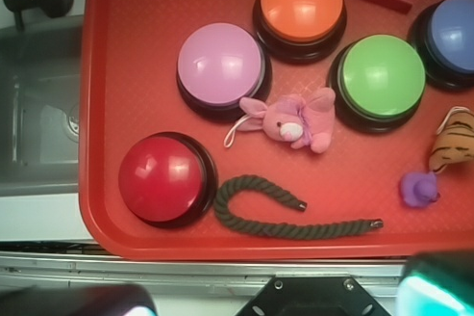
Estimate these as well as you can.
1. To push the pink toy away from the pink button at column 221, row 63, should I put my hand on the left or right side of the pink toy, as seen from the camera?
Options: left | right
left
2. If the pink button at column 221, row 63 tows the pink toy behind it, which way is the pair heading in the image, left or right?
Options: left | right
left
